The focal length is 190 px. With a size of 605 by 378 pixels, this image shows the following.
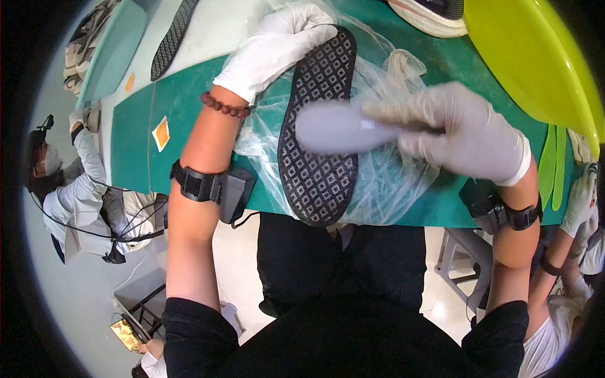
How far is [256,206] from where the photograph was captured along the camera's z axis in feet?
0.80

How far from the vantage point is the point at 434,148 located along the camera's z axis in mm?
140

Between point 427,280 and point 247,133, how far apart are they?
125.6 centimetres

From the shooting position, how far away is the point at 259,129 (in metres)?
0.22

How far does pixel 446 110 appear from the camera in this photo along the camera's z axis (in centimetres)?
11.1

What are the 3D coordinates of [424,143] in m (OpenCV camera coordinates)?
(0.092, -0.038, 0.145)

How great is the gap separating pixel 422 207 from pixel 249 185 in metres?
0.22

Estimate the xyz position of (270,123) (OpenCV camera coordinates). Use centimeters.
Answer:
(-5.8, -7.7, 22.0)

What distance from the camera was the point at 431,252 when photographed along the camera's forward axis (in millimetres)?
926

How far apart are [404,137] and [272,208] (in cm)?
17.3

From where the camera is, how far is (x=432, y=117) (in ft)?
0.41

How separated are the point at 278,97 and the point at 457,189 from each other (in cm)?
25.1

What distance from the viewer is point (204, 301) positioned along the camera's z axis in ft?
0.57

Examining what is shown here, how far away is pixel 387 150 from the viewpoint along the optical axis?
8.06 inches

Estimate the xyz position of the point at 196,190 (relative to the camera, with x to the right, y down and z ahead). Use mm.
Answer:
(-139, 4, 189)

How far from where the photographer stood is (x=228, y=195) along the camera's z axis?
0.671 ft
